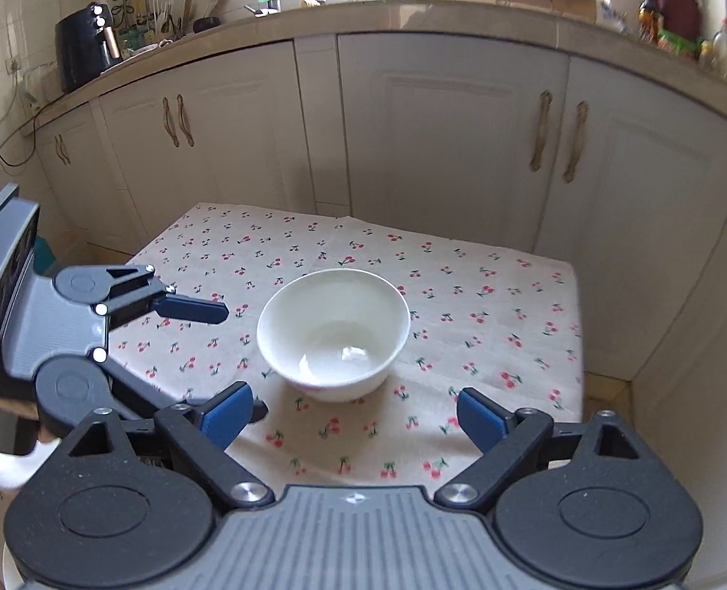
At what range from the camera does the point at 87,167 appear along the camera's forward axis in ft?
3.31

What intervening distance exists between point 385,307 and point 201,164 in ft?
2.53

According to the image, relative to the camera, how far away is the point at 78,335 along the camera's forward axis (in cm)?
14.9

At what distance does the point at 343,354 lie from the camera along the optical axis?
0.30 m

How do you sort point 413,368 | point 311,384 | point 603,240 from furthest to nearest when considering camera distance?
point 603,240 → point 413,368 → point 311,384

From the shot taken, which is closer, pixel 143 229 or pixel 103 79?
pixel 103 79

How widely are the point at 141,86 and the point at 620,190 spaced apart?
3.636 feet

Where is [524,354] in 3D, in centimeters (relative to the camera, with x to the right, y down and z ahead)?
(13.7, 5.0, 28.0)

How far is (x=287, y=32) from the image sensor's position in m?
0.48

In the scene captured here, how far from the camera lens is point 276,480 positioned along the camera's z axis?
0.22m

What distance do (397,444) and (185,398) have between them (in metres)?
0.18

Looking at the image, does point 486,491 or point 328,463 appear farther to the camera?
point 328,463

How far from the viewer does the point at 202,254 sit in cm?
42.6

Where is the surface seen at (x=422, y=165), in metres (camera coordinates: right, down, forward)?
(0.109, -0.236, 0.617)

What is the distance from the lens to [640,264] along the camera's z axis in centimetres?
53.4

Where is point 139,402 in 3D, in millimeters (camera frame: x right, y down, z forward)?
(-113, 54, 149)

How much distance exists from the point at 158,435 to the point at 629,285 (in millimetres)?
772

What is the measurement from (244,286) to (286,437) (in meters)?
0.19

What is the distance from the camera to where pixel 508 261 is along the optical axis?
14.41 inches

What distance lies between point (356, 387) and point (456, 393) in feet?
0.28

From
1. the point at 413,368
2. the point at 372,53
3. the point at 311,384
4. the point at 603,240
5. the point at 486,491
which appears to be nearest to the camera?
the point at 486,491

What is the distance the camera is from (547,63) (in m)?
0.41

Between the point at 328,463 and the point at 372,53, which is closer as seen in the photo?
the point at 328,463
